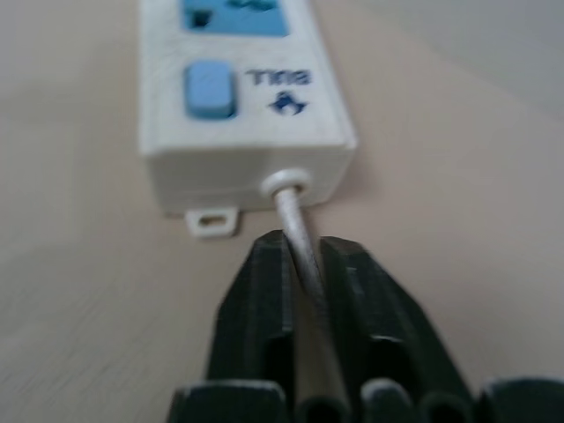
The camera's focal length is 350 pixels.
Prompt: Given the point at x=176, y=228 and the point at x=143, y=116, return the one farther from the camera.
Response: the point at x=176, y=228

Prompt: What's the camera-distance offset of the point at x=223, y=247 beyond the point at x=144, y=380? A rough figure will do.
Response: 0.02 m

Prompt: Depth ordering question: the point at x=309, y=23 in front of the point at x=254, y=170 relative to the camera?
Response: no

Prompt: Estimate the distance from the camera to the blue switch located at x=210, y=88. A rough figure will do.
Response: 0.09 m

